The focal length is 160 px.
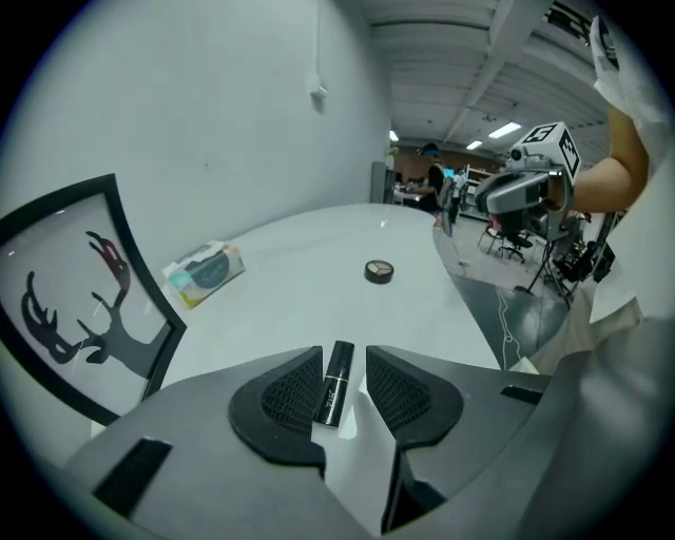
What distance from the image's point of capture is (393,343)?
0.164 meters

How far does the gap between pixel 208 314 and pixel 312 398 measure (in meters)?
0.192

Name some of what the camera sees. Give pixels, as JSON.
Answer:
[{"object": "black lipstick tube", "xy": [335, 381]}]

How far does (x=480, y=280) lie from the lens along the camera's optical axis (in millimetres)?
1772

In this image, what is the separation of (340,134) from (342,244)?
2.815 feet

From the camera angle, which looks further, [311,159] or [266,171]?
[311,159]

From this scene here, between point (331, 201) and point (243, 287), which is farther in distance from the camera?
point (331, 201)

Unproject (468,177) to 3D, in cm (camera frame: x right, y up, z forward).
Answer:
(390.2, 280.3, 367.1)

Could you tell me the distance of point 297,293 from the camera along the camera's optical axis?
23.1 cm

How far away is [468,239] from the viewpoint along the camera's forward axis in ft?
9.617

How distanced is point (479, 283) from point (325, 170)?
1.903 metres

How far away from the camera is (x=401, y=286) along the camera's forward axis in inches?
9.74

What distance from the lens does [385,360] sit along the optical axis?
87 mm

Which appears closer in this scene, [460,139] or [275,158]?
[275,158]

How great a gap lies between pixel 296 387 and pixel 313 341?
8.9cm

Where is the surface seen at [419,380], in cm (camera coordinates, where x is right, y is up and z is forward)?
(3.4, -4.8, 5.7)

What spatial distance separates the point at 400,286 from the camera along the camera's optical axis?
0.816 ft

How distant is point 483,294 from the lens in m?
1.286
